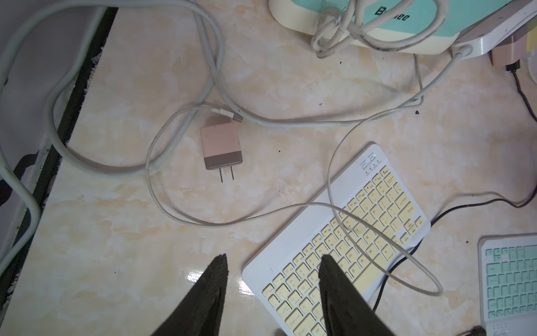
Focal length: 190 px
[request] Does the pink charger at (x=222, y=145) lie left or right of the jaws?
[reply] Left, judging by the image.
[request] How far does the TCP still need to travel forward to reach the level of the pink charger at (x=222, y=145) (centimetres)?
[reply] 13 cm from the fingertips.
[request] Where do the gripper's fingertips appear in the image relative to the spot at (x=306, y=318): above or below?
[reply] The gripper's fingertips appear above the spot at (x=306, y=318) in the image.
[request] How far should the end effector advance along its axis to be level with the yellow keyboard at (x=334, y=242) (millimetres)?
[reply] 114 mm.
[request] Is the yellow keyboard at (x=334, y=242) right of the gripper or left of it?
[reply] Pretty sure it's right.
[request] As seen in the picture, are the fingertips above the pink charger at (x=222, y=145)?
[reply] No.
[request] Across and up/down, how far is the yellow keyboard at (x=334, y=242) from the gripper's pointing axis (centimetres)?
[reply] Shift 8 cm to the right and 11 cm down.
